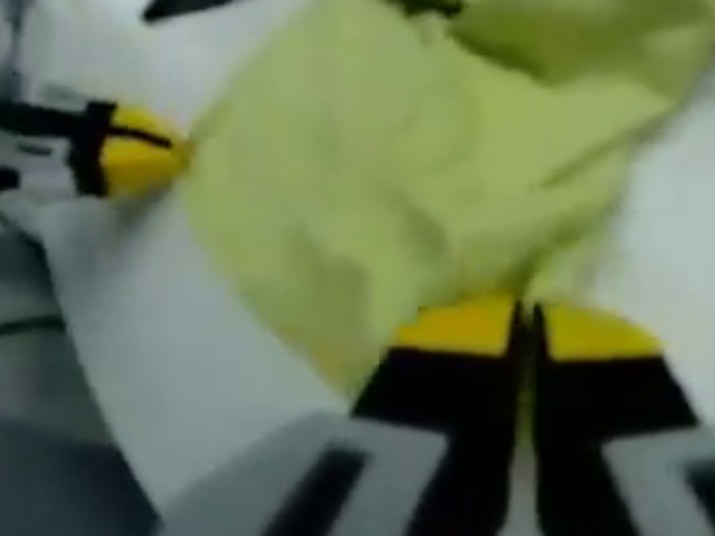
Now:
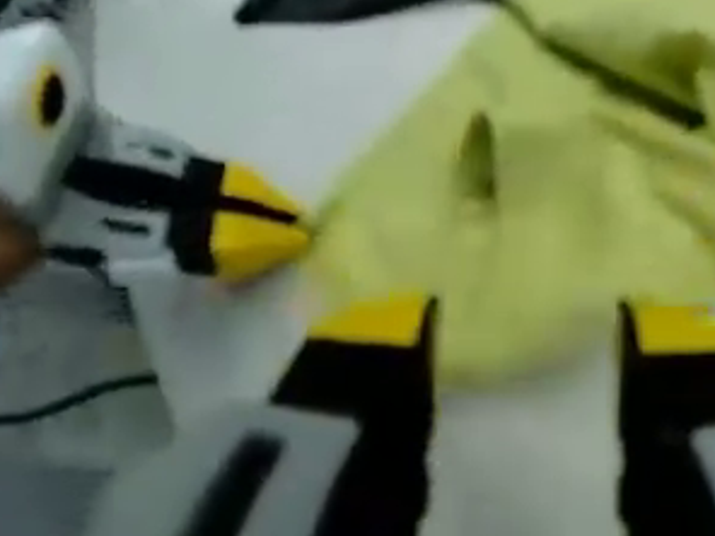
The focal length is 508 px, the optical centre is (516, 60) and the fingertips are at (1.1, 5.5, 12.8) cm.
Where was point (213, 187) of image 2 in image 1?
[105, 119]
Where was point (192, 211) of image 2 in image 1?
[87, 139]
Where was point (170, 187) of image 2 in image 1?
[71, 121]
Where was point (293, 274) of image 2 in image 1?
[171, 192]
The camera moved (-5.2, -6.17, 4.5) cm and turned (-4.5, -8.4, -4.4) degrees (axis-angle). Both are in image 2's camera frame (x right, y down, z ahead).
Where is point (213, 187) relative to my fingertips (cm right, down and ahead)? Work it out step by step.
Match in image 1: (105, 119)
Lens distortion: too large to triangulate
Estimated depth ≈ 19.6 cm
Right of the camera ≈ -13.7 cm
Down from the camera ≈ 5.7 cm
From the fingertips = (right, down, depth) − fingertips = (-13.7, 5.7, 19.6) − (1.1, 5.5, 12.8) = (-14.8, 0.2, 6.8) cm
Between the fingers? no
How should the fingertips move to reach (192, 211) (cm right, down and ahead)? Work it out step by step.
Match in image 1: (87, 139)
Lens distortion: too large to triangulate
Estimated depth ≈ 18.4 cm
Right of the camera ≈ -14.3 cm
Down from the camera ≈ 6.7 cm
From the fingertips = (right, down, depth) − fingertips = (-14.3, 6.7, 18.4) − (1.1, 5.5, 12.8) = (-15.4, 1.2, 5.6) cm
Between the fingers? no
